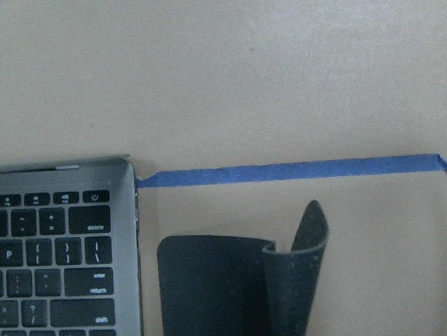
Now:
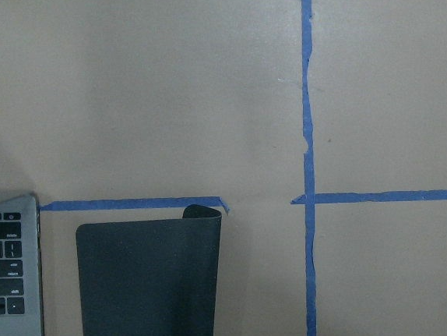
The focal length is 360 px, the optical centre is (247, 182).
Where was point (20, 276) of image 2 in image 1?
[110, 294]
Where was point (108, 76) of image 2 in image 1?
out of view
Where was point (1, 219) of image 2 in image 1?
[80, 201]
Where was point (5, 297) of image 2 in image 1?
[86, 329]
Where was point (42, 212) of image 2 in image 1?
[142, 189]
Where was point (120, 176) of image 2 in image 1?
[266, 126]
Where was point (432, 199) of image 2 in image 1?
out of view
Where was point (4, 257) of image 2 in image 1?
[84, 264]
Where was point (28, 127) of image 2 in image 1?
[118, 55]
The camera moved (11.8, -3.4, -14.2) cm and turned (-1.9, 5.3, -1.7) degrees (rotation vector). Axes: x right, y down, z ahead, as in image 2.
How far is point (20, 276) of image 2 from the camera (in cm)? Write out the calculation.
In image 1: (110, 294)
Lens distortion: small
Corrected for the turn = (110, 294) rotated by (1.9, -5.3, 1.7) degrees = (69, 281)
Parallax in x = 69 - 20 = 49 px
Pixels from centre = 69 - 247 = -178 px
Depth = (focal length * move right - pixels from centre * move ahead) / parallax = (360 * 11.8 - (-178) * (-14.2)) / 49 = (4248 - 2527.6) / 49 = 1720.4 / 49 = 35.1 cm
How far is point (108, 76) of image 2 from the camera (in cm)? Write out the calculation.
In image 1: out of view, so can't triangulate
Estimated depth ~ 35.3 cm
